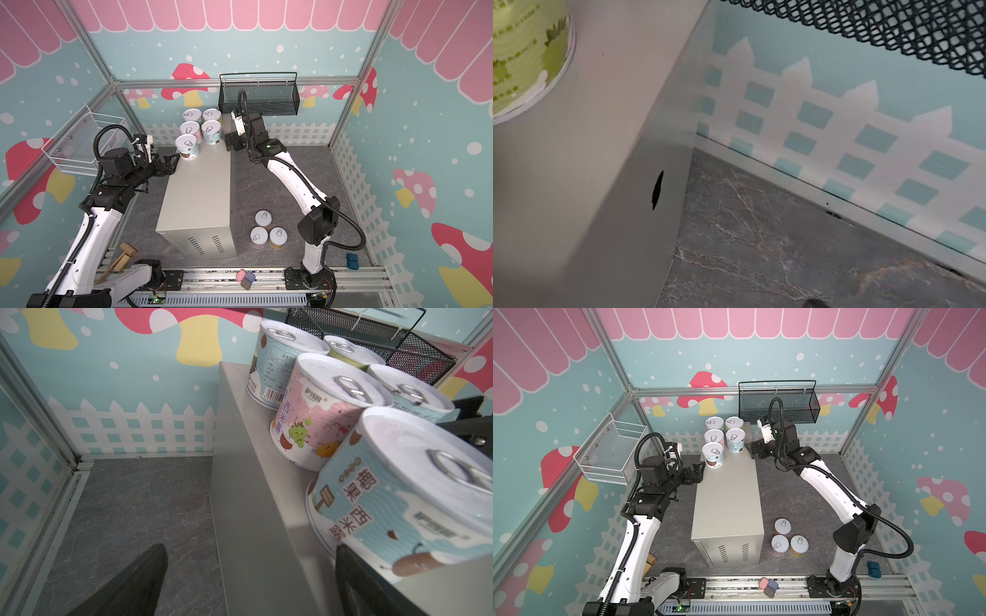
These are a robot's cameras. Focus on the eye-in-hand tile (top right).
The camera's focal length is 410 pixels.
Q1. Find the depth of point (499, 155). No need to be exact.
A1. About 11 centimeters.

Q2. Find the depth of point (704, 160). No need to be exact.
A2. About 54 centimeters.

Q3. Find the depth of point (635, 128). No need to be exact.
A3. About 13 centimeters.

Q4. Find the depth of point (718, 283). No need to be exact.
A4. About 47 centimeters.

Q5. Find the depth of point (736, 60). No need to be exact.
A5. About 47 centimeters.

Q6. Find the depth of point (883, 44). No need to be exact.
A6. About 20 centimeters.

